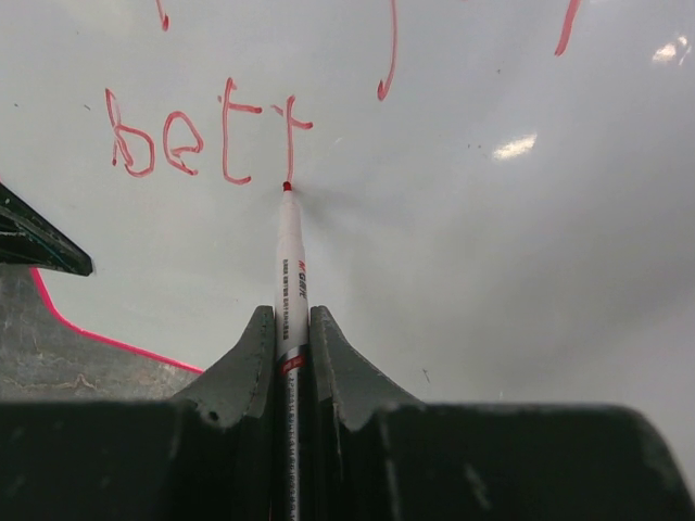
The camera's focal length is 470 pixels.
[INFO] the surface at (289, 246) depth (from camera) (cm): 15.1
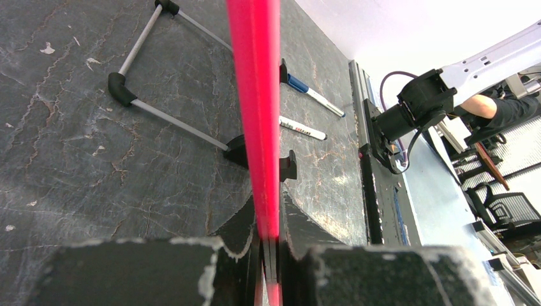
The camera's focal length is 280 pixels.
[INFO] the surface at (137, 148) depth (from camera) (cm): 18.6
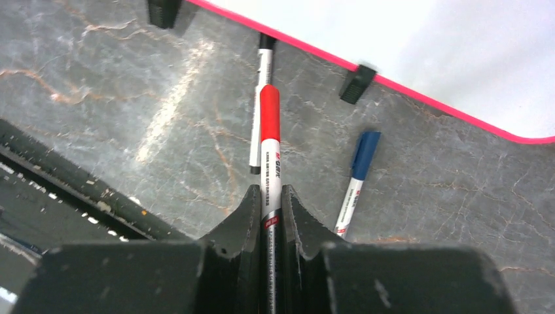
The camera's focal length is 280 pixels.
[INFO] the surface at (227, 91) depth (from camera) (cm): 23.1
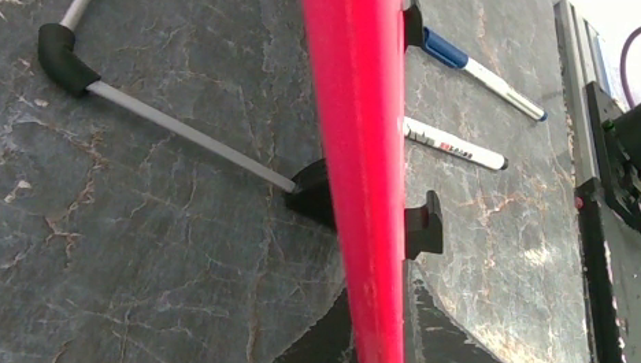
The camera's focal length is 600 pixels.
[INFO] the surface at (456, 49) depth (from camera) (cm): 41.0
